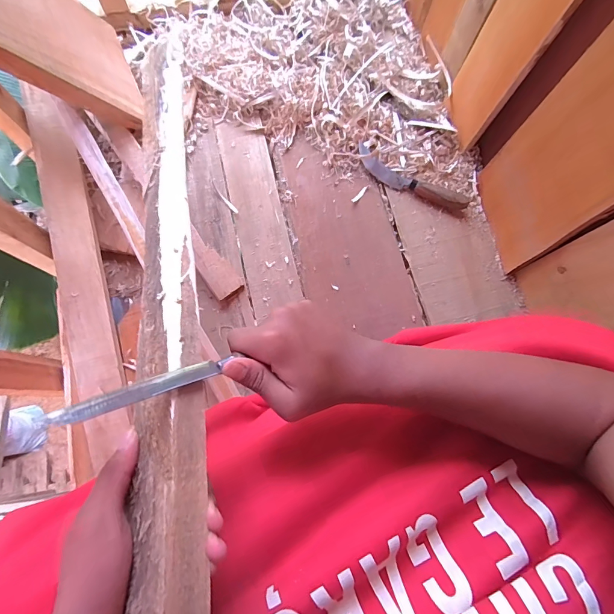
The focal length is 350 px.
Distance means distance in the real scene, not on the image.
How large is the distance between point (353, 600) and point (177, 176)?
16.41 inches

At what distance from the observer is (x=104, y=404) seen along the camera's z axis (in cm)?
21.5

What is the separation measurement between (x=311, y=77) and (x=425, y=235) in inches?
13.87

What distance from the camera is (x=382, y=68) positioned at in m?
0.65

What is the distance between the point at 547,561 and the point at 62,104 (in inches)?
29.80

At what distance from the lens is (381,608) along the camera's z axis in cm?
28.9

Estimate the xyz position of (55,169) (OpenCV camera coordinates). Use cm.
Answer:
(-38.8, -21.2, 54.3)

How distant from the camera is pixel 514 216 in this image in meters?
0.53

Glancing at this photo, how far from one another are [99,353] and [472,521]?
48.7 cm

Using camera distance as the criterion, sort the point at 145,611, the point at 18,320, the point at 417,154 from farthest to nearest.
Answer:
the point at 18,320
the point at 417,154
the point at 145,611

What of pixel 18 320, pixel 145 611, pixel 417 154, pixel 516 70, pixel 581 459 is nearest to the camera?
pixel 145 611

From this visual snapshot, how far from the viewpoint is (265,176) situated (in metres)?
0.61

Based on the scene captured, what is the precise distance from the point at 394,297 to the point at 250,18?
0.59m

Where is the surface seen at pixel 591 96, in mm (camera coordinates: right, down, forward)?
(305, -226, 378)

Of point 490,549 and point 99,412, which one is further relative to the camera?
point 490,549

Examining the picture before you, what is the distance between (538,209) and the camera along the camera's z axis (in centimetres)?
48.5

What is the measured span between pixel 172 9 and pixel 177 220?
0.58m

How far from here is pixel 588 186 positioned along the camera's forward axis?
0.41m

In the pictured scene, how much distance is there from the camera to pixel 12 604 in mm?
275

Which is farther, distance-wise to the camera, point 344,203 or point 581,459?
point 344,203

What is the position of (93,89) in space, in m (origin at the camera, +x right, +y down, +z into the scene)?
(-0.299, -0.304, 0.493)

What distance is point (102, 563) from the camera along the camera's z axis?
0.20m

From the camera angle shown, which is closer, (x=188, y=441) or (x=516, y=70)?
(x=188, y=441)
